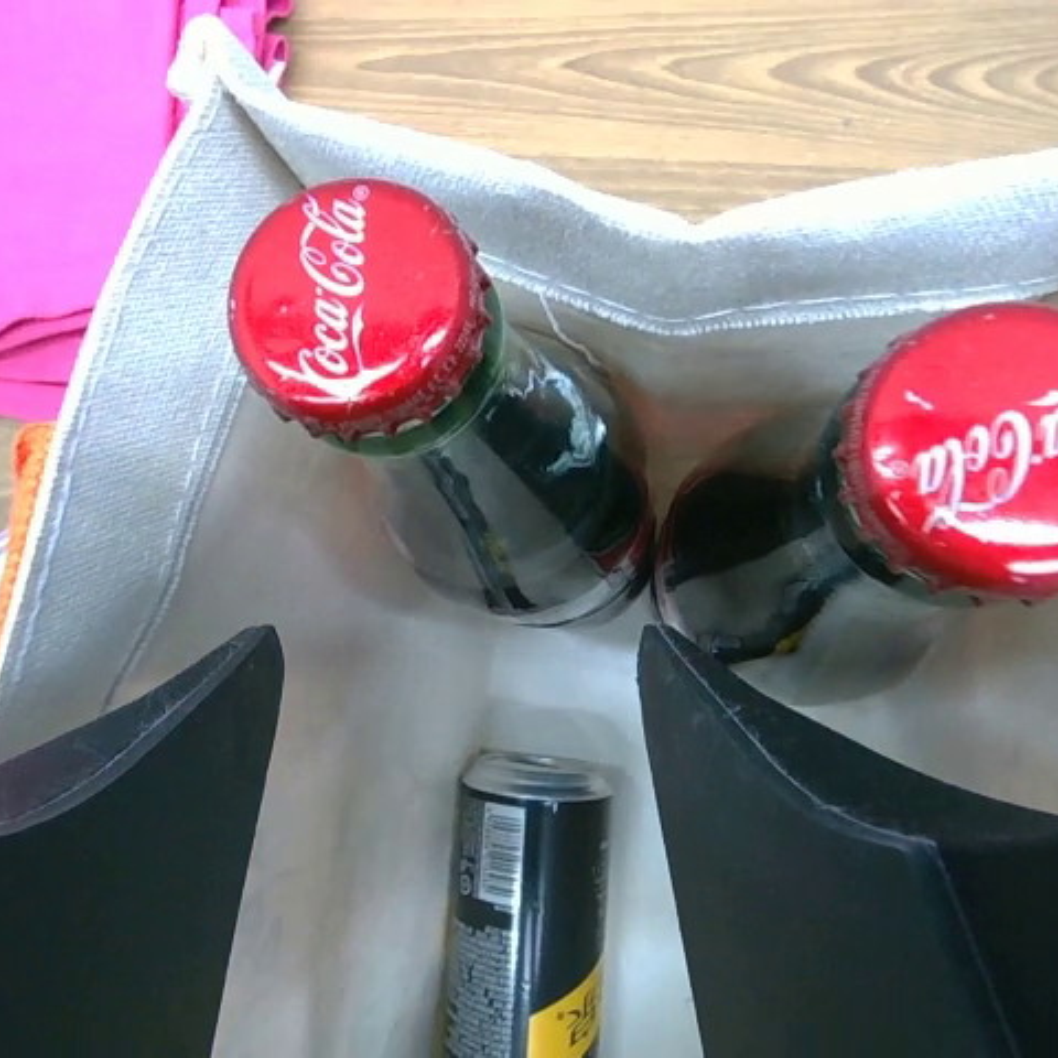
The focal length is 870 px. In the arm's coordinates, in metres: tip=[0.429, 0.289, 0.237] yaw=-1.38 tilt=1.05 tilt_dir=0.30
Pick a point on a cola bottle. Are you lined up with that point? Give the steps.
Cola bottle: pixel (375, 336)
Where the gripper would land if lowered straight down: (577, 668)
Gap right in the picture ≈ 0.007 m, ignoring height (the point only appears left of the landing spot because of the viewpoint)
Gap up in the picture ≈ 0.028 m
Picture right, in the arm's axes = (cos(yaw), sin(yaw)) = (cos(-1.38), sin(-1.38)) = (0.190, -0.982)
Picture up, in the arm's axes = (-sin(yaw), cos(yaw)) = (0.982, 0.190)
Move = gap right × picture right + gap up × picture up = 0.007 × (0.190, -0.982) + 0.028 × (0.982, 0.190) = (0.029, -0.002) m
Goal = tip + move = (0.429, 0.289) + (0.029, -0.002) = (0.458, 0.287) m
Length of the move = √(0.029² + (-0.002)²) = 0.029 m
Lined up (within 0.02 m)? 0.029 ≥ 0.02, so no
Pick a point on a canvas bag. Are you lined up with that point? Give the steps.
Canvas bag: pixel (192, 519)
Where the gripper would land if lowered straight down: (577, 668)
Gap right in the picture ≈ -0.043 m
Gap up in the picture ≈ 0.023 m
Picture right, in the arm's axes = (cos(yaw), sin(yaw)) = (cos(-1.38), sin(-1.38)) = (0.190, -0.982)
Picture up, in the arm's axes = (-sin(yaw), cos(yaw)) = (0.982, 0.190)
Move = gap right × picture right + gap up × picture up = -0.043 × (0.190, -0.982) + 0.023 × (0.982, 0.190) = (0.014, 0.047) m
Goal = tip + move = (0.429, 0.289) + (0.014, 0.047) = (0.443, 0.336) m
Length of the move = √(0.014² + 0.047²) = 0.049 m
Lined up (within 0.02 m)? 0.049 ≥ 0.02, so no
